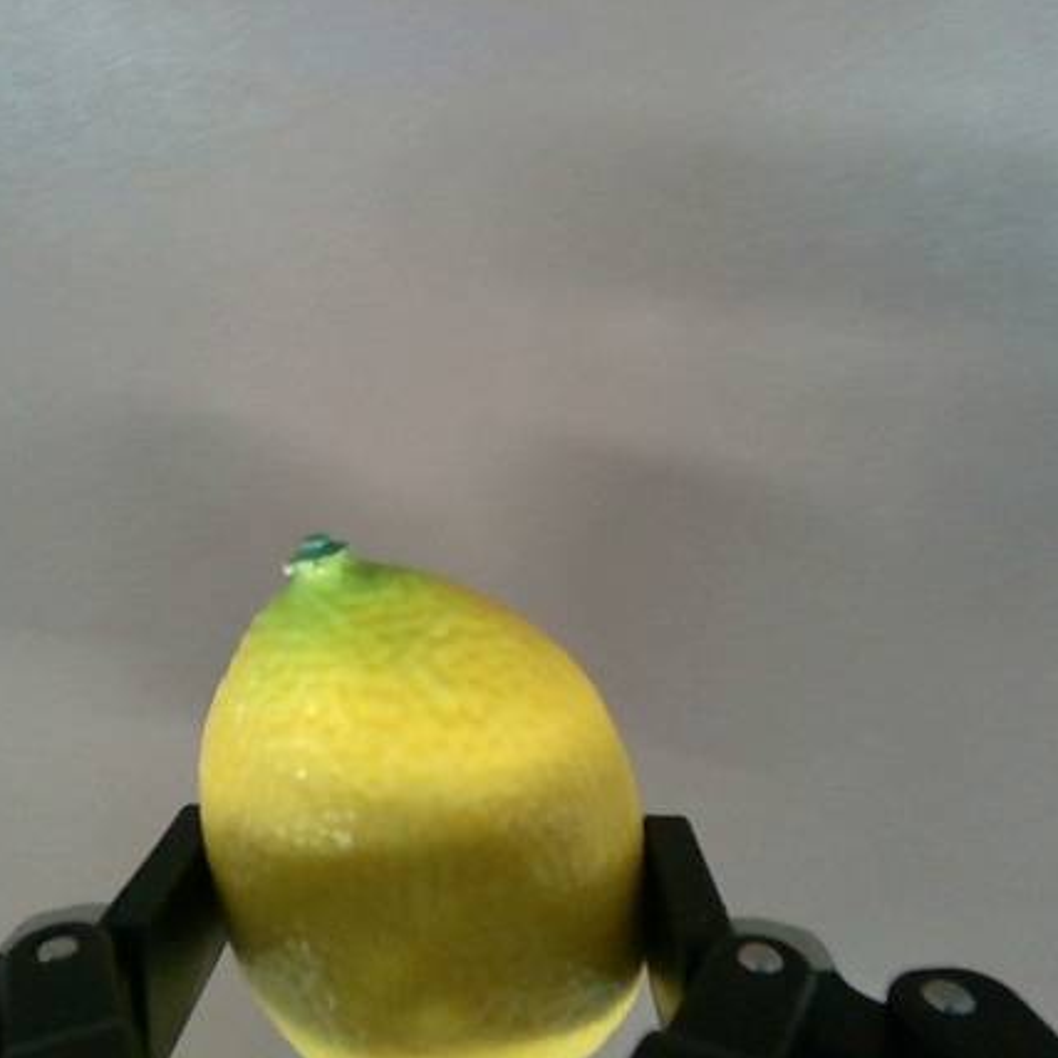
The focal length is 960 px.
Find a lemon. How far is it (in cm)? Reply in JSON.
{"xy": [424, 813], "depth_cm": 11.9}
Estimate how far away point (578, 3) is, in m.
0.197
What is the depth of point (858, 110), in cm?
20.5
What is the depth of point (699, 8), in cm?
19.8
